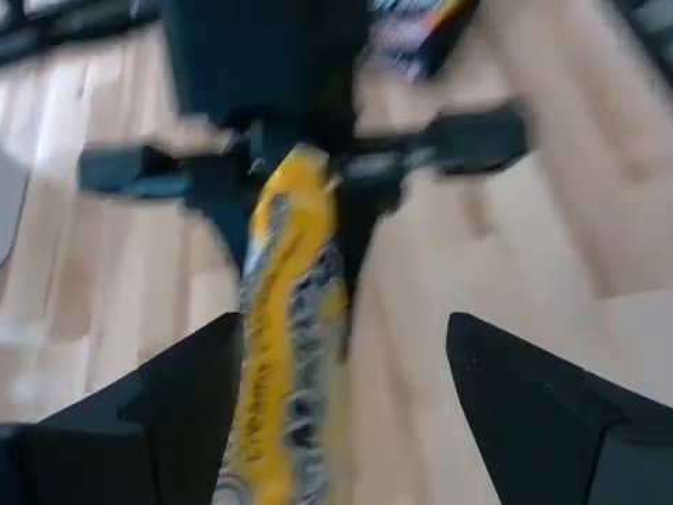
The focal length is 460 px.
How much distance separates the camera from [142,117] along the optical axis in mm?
445

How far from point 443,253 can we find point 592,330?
0.320 feet

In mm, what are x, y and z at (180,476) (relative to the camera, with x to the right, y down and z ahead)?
(-23, 33, 66)

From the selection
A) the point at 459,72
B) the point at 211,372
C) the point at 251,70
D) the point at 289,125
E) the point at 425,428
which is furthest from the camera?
the point at 459,72

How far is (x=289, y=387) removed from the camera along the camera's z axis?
0.489ft

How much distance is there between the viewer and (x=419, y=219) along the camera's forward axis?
0.328 meters

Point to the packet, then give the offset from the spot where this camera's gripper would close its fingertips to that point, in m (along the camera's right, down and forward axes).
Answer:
(285,323), offset (-0.020, 0.003, 0.038)

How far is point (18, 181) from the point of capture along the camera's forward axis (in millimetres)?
422

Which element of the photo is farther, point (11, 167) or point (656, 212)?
point (11, 167)

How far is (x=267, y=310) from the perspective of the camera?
0.145 metres

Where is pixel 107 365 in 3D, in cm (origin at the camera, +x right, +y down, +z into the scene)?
(-17.1, 8.4, 32.6)

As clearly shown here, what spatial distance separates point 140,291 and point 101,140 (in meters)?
0.189

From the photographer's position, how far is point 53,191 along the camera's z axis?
42.4cm

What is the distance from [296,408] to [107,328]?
25.2cm

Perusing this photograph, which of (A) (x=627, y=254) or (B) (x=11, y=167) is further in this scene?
(B) (x=11, y=167)

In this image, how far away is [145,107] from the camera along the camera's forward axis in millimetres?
450

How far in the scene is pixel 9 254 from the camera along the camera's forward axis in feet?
1.291

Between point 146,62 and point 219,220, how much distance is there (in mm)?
390
